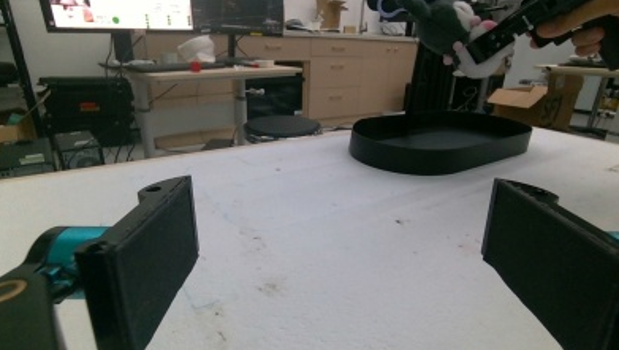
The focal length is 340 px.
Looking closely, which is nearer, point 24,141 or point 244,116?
point 24,141

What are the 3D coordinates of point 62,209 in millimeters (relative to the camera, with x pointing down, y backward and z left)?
(29, -282, 206)

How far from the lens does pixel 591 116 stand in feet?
11.489

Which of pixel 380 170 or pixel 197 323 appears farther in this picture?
pixel 380 170

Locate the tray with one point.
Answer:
(437, 143)

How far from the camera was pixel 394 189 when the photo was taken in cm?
34.5

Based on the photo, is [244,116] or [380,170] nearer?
[380,170]

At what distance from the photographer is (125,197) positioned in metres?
0.309

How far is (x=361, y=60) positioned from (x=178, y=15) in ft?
6.081

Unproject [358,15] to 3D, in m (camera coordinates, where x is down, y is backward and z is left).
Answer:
(-1.517, -3.262, -0.465)

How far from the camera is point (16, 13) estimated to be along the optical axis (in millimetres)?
2235

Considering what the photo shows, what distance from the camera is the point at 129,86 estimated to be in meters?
2.250

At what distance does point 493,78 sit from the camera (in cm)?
354.4

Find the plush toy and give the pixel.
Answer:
[445, 18]

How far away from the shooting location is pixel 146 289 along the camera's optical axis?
68mm

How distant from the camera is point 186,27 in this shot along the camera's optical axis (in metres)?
1.638

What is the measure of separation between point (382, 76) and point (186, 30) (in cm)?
208.7

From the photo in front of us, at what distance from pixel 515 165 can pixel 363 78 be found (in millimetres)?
2867

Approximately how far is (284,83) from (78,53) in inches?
59.94
